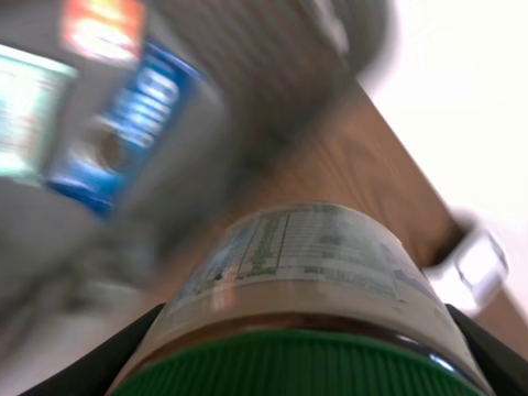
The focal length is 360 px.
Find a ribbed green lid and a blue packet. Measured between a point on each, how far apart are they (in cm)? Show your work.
Ribbed green lid: pixel (268, 362), depth ≈ 4.9 cm
Blue packet: pixel (105, 161), depth ≈ 37.8 cm
Gap in the image plane ≈ 21.0 cm
Depth gap = 37.8 - 4.9 = 32.9 cm
Total distance = √(gap in the image plane² + depth gap²) = √(21.0² + 32.9²) = 39.0 cm
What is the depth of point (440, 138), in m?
0.57
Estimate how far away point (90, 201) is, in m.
0.37
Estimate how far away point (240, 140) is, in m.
0.50
